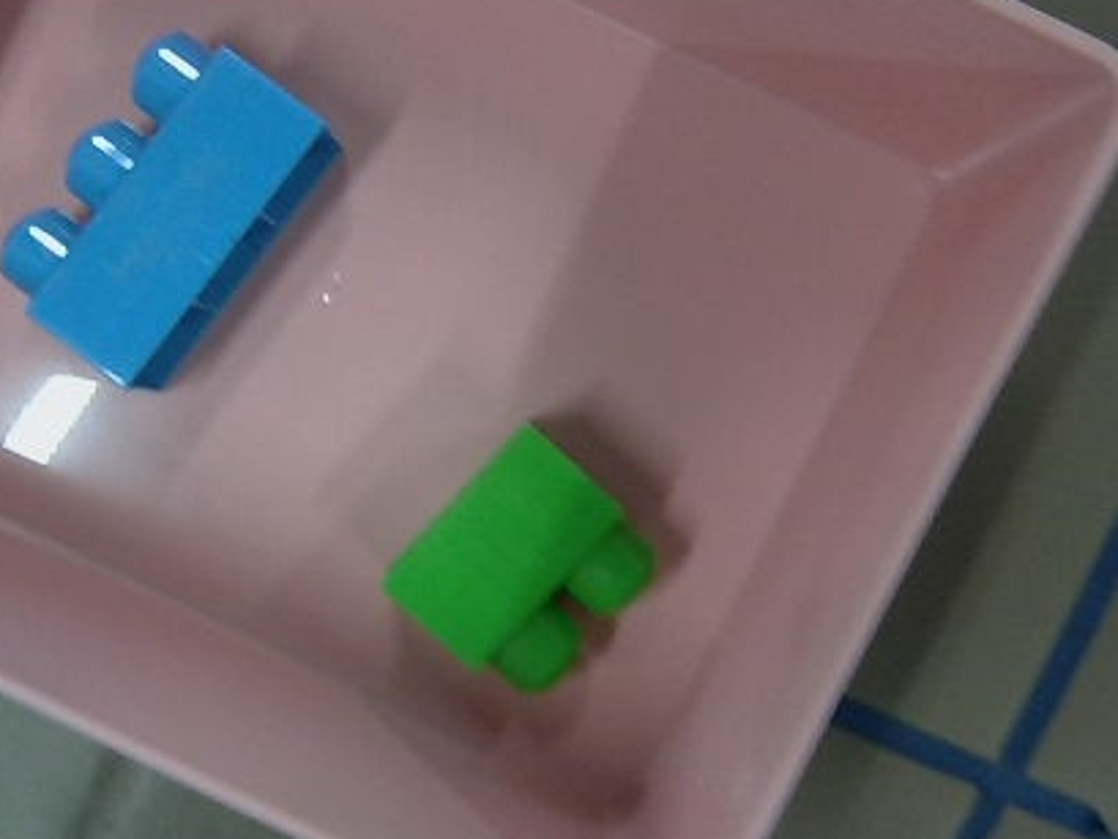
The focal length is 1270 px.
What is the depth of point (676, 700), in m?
0.39
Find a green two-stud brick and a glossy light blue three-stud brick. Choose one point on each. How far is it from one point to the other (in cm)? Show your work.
Green two-stud brick: at (531, 537), depth ≈ 35.9 cm
Glossy light blue three-stud brick: at (192, 198), depth ≈ 35.6 cm
Gap across the image ≈ 13.4 cm
Depth gap = 35.9 − 35.6 = 0.3 cm
Total distance = √(gap across the image² + depth gap²) = √(13.4² + 0.3²) = 13.4 cm
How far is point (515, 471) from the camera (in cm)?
35.9
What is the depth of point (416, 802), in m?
0.34
